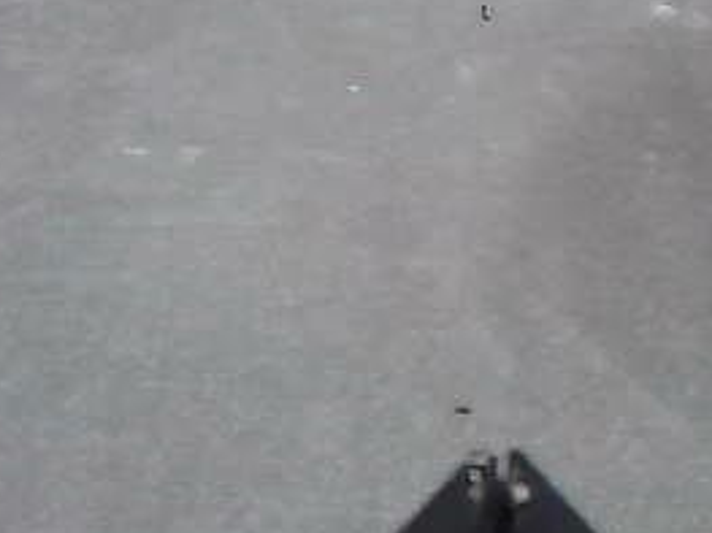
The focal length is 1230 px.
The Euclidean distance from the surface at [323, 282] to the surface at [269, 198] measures 4.9 cm.
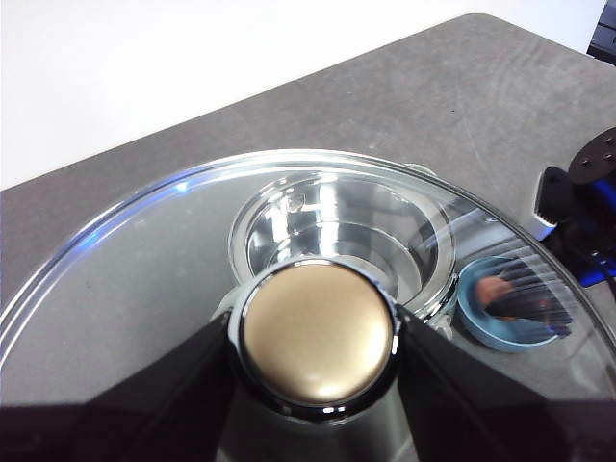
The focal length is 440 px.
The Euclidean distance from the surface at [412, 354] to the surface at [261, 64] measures 86.8 cm.
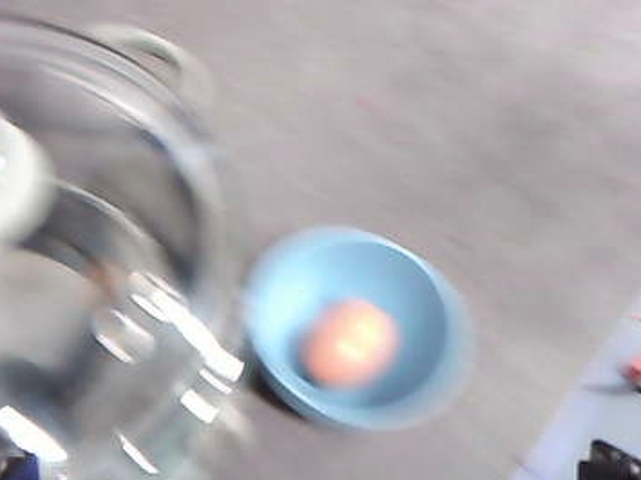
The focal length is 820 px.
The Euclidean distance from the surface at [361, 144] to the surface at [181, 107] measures 21.0 cm.
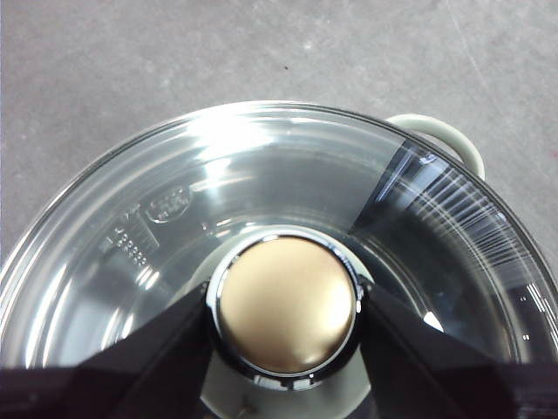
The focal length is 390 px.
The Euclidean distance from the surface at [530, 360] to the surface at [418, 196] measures 9.3 cm.
